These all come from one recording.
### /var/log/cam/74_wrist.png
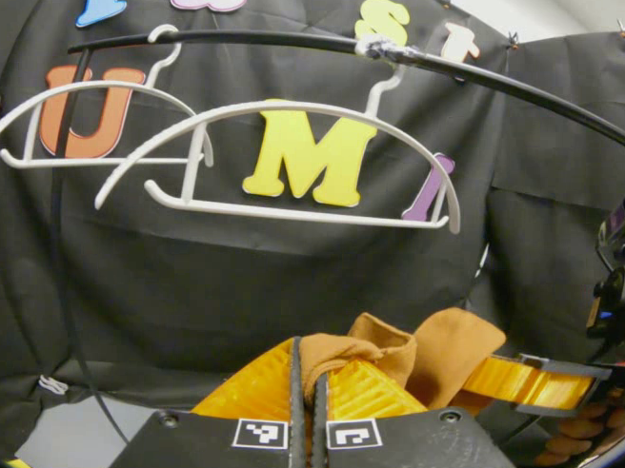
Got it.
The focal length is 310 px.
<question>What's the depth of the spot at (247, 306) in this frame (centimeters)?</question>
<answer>Maybe 81.5 cm.</answer>
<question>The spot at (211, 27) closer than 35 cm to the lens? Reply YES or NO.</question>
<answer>NO.</answer>
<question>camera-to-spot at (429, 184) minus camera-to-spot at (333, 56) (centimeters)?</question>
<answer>The spot at (429, 184) is farther by 17.6 cm.</answer>
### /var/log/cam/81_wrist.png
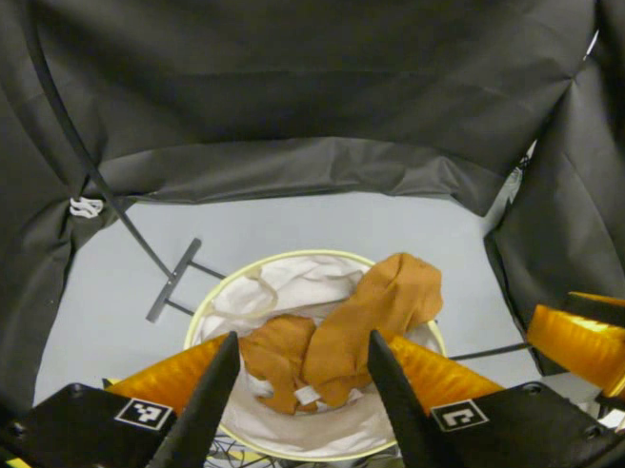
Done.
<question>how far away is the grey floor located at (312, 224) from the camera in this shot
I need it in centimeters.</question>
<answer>Looks like 103.1 cm.</answer>
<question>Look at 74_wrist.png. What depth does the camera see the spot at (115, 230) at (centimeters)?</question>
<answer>I'd estimate 63.7 cm.</answer>
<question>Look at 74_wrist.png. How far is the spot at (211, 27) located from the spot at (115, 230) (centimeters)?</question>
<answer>Somewhere around 60.7 cm.</answer>
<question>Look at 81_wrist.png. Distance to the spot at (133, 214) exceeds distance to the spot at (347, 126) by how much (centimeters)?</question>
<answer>Roughly 25.6 cm farther from the camera.</answer>
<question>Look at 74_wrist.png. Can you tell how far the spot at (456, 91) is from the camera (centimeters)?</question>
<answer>I'd say 74.0 cm.</answer>
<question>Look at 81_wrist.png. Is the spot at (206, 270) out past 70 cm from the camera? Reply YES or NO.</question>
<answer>YES.</answer>
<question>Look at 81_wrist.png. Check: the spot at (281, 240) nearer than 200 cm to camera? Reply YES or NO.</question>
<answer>YES.</answer>
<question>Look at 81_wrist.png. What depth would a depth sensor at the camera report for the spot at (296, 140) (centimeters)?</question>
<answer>That's 81.6 cm.</answer>
